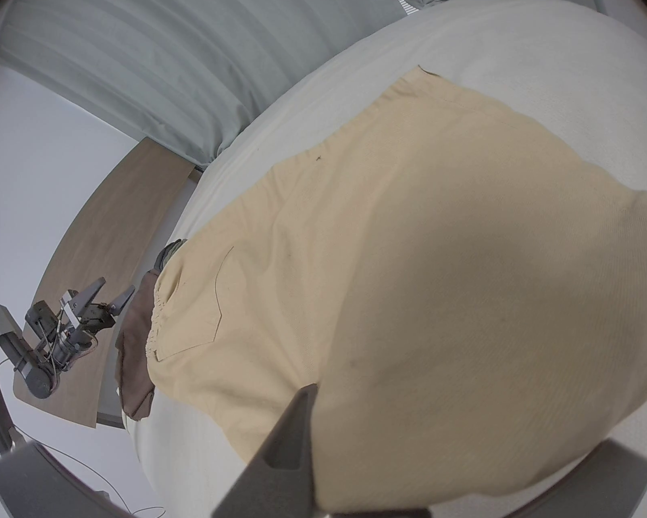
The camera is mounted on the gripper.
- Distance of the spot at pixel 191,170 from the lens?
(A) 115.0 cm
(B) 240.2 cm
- (A) 115.0 cm
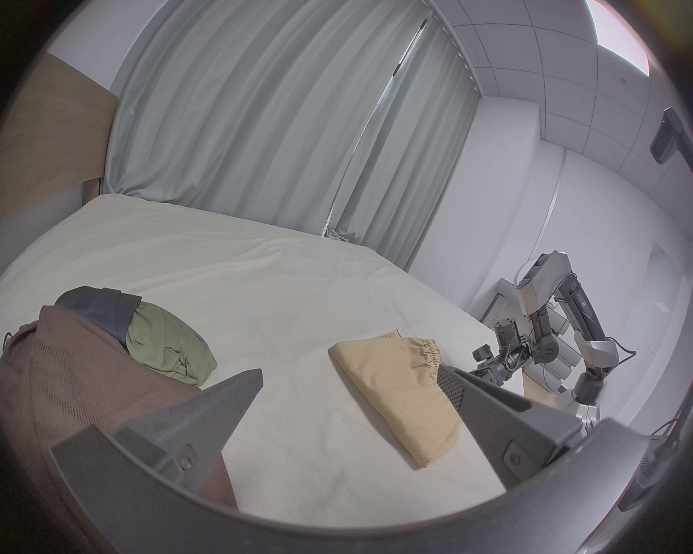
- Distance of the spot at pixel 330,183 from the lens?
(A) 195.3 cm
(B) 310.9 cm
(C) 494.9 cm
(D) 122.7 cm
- (D) 122.7 cm
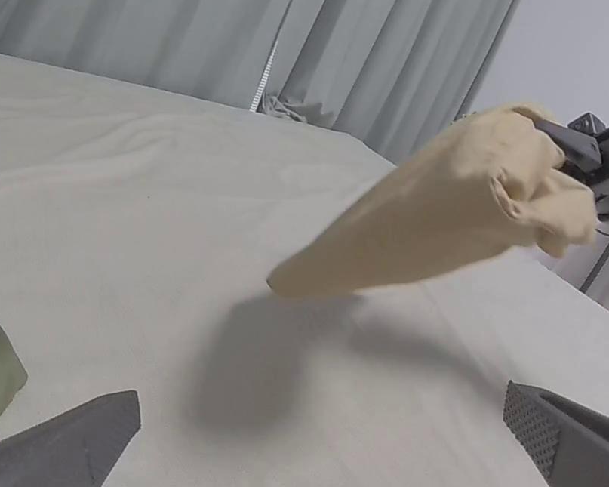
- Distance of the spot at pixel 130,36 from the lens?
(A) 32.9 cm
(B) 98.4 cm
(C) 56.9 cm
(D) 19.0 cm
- (B) 98.4 cm
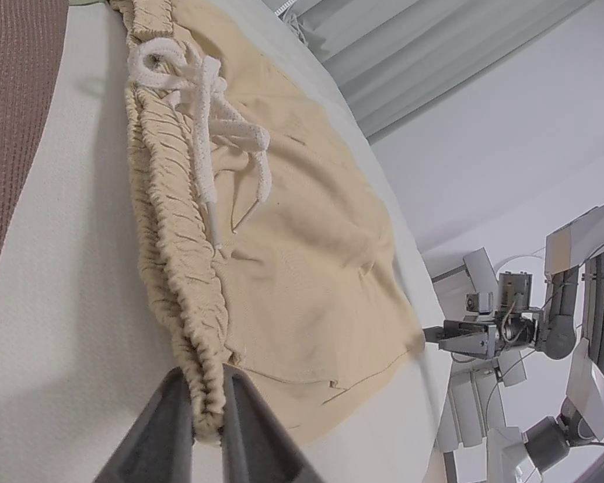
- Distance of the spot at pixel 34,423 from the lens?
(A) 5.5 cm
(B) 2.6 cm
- (A) 5.5 cm
